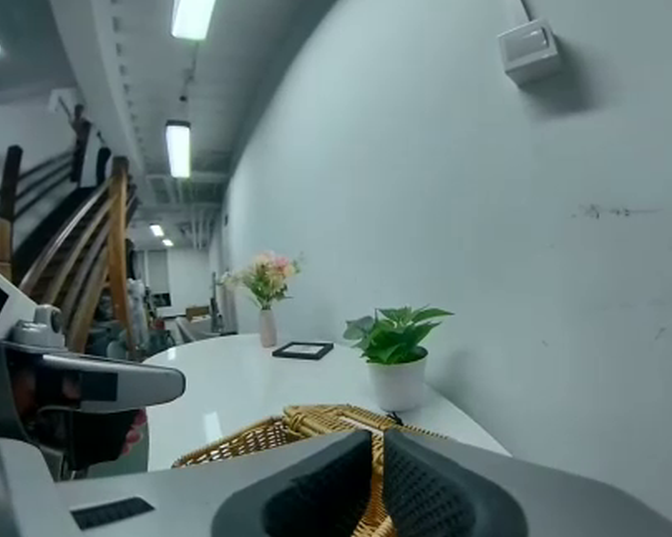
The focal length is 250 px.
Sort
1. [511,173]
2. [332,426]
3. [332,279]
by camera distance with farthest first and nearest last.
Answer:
1. [332,279]
2. [511,173]
3. [332,426]

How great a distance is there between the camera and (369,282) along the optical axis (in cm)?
67.7

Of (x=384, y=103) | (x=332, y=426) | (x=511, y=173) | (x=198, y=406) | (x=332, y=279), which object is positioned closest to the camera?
(x=332, y=426)

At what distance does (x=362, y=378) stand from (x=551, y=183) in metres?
0.53

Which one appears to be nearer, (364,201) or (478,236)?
(478,236)

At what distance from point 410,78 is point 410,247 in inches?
16.99

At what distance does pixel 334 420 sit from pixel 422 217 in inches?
17.11

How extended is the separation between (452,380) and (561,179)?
0.41 meters

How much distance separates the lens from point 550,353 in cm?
27.5

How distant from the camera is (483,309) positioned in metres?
0.38

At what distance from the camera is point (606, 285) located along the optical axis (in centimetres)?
21.7

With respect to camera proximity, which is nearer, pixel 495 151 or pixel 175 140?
pixel 495 151

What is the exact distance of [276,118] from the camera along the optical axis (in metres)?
1.54

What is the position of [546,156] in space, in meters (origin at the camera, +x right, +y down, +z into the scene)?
(0.311, -0.186, 0.294)

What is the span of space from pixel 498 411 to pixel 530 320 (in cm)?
17.6

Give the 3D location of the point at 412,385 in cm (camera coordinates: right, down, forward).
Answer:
(12.2, 19.0, 36.5)

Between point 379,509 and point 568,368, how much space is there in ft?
1.06

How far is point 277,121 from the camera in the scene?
1501 mm

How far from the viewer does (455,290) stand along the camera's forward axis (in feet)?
1.44

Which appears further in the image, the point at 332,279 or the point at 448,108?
the point at 332,279

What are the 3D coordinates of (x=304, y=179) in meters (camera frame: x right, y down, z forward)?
(-0.140, -0.384, 1.085)

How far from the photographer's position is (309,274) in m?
1.02

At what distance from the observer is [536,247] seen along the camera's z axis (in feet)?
1.01
